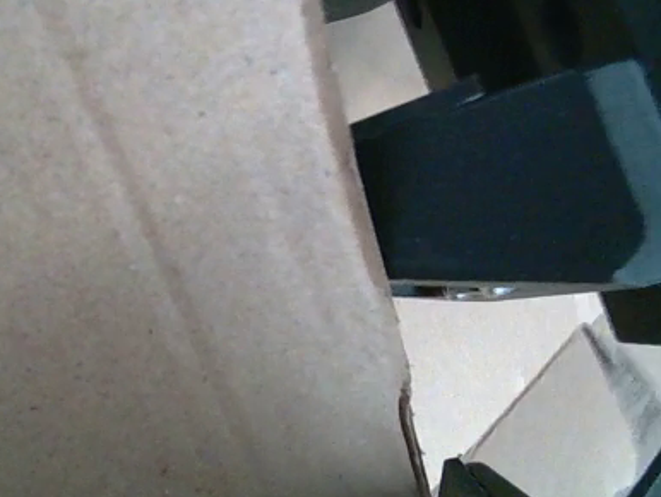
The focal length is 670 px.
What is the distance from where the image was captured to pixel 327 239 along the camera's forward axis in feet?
0.214

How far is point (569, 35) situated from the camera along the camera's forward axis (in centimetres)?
7.1

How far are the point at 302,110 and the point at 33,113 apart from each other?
0.024 m

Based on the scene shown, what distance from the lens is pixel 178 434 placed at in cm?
6.5

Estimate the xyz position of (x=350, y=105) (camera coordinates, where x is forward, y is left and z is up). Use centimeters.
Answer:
(18.6, -0.5, 3.9)

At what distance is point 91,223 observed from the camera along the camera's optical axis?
56mm

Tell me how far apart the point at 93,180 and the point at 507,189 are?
0.036 metres

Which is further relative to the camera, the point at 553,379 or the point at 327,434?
the point at 553,379

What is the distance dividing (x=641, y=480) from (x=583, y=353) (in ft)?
0.237

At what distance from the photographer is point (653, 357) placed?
27.6 cm

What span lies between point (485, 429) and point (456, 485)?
0.149m

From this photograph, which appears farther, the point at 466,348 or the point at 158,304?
the point at 466,348

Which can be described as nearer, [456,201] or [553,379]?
[456,201]

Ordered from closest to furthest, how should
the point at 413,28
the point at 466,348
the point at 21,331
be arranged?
the point at 21,331, the point at 413,28, the point at 466,348

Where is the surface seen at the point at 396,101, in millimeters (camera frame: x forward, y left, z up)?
(194, -18, 41)

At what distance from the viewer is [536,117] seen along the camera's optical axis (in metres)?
0.061

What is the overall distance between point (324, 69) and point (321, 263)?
18 mm

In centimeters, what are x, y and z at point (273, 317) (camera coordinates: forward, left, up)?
(6.6, 0.6, -0.7)

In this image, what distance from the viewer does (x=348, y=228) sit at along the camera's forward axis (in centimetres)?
6.6

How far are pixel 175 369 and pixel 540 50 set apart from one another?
0.179 feet

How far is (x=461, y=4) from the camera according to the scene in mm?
105

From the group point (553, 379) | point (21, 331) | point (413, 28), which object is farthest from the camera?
point (553, 379)

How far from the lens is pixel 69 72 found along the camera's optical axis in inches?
2.10
